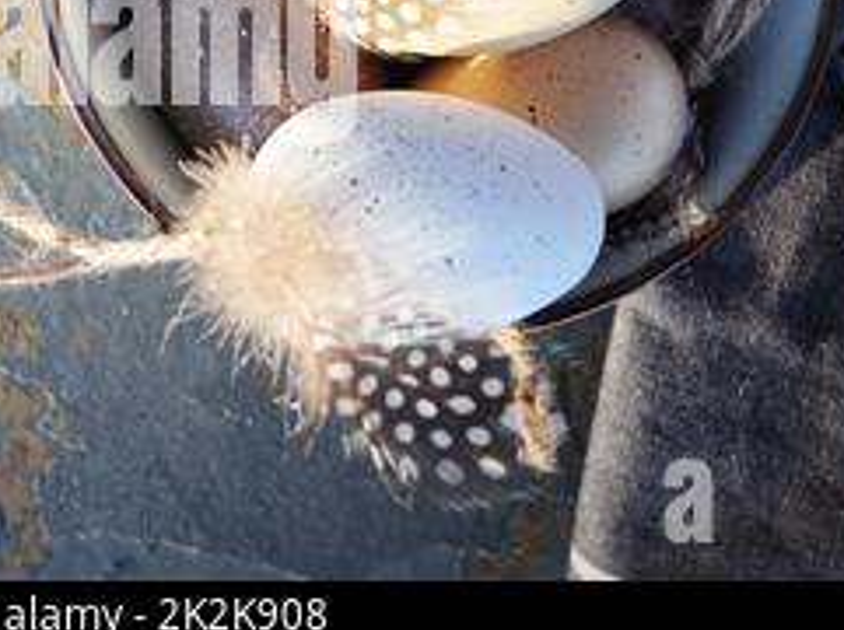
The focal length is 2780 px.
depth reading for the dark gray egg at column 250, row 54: 0.47m
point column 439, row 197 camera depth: 0.44m
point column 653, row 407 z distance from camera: 0.52m
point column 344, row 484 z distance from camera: 0.56m
